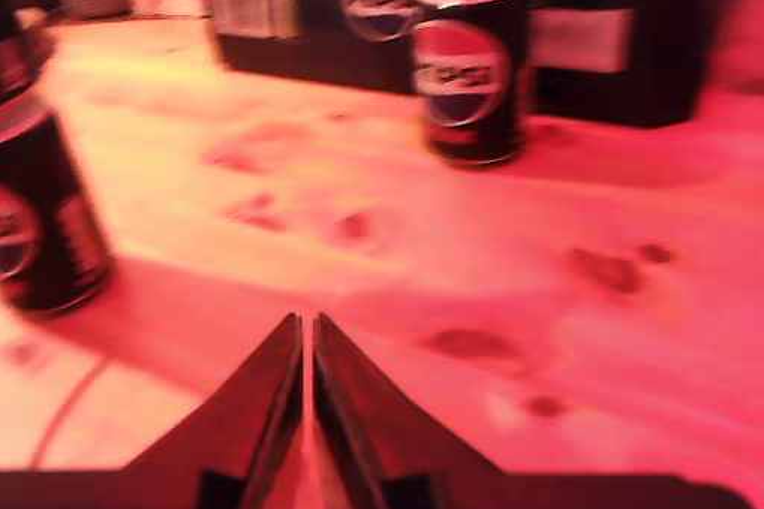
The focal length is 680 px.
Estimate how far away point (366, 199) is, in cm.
40.9
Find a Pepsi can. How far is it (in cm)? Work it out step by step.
Position in the image: (471, 38)
Opposite edges: (414, 54), (527, 58)
Size in pixels = √((527 - 414)² + (58 - 54)²) = 113 px
Real size ≈ 6.2 cm
Distance = focal length × real size / size in pixels = 680 × 6.2 / 113 = 37.3 cm
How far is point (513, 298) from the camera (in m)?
0.321
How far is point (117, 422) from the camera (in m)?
0.299
